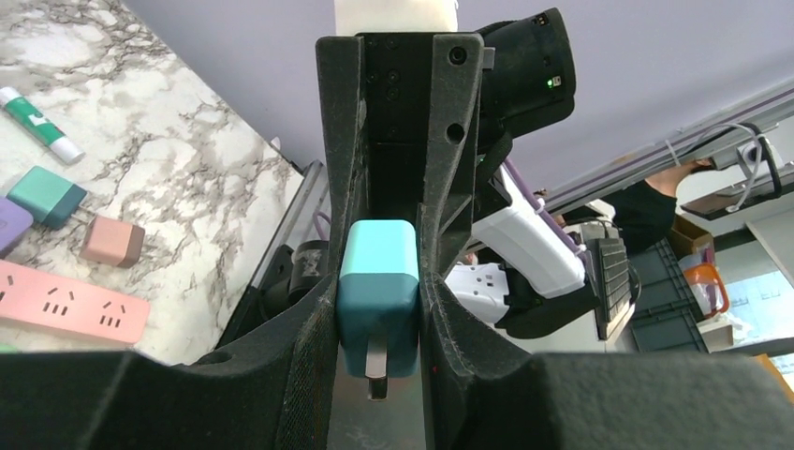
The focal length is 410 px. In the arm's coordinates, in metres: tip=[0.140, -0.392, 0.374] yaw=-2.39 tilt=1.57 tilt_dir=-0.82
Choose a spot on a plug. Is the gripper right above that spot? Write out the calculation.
Plug: at (377, 292)
Spot straight below the gripper: (41, 439)
Gap right in the picture ≈ -0.014 m (as if seen from straight overhead; perspective puts the point's pixel right of the landing spot)
Gap up in the picture ≈ -0.015 m (as if seen from straight overhead; perspective puts the point's pixel above the landing spot)
Picture right, in the arm's axes = (cos(yaw), sin(yaw)) = (cos(-2.39), sin(-2.39)) = (-0.731, -0.683)
Picture up, in the arm's axes = (-sin(yaw), cos(yaw)) = (0.683, -0.731)
Move = gap right × picture right + gap up × picture up = -0.014 × (-0.731, -0.683) + (-0.015) × (0.683, -0.731) = (0.000, 0.021) m
Goal = tip + move = (0.140, -0.392) + (0.000, 0.021) = (0.140, -0.371) m
Distance to move = √(0.000² + 0.021²) = 0.021 m
Lined up (within 0.02 m)? 0.021 ≥ 0.02, so no
